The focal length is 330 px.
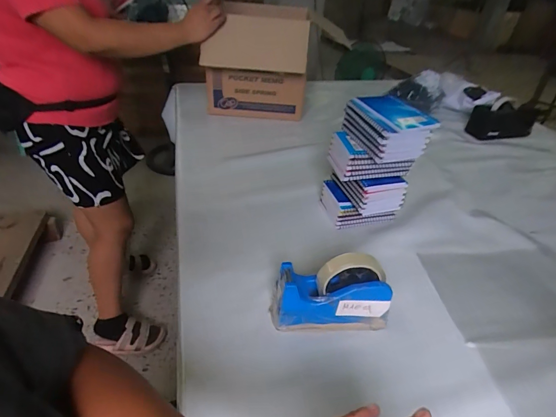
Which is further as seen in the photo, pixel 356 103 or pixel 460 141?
pixel 460 141

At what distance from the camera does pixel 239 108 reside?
103.6cm

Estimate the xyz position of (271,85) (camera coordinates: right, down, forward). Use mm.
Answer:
(-20, -371, 1008)

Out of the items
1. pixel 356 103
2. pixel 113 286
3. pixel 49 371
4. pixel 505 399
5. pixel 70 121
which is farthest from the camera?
pixel 113 286

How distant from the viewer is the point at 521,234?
683 mm

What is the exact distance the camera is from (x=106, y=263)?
1245mm

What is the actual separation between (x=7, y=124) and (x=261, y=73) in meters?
0.710

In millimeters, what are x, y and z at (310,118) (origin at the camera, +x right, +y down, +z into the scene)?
(106, -294, 1092)

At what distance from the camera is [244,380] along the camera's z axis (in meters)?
0.416

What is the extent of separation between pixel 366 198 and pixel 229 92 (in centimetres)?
67.8

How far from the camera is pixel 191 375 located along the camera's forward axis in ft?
1.349

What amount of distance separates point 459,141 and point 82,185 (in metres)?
1.148

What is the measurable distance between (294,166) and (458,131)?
1.860 feet

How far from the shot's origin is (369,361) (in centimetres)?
44.1

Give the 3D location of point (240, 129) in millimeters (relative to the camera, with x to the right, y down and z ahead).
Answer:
(-118, -246, 1044)

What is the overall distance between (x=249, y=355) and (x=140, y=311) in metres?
1.121

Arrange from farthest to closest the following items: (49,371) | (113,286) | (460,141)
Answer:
(113,286), (460,141), (49,371)

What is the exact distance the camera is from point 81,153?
977mm

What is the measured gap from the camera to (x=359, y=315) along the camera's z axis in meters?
0.465

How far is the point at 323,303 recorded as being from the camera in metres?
0.451

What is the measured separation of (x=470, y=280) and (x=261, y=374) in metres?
0.401

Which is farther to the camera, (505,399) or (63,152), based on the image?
(63,152)

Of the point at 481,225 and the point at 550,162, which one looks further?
the point at 550,162
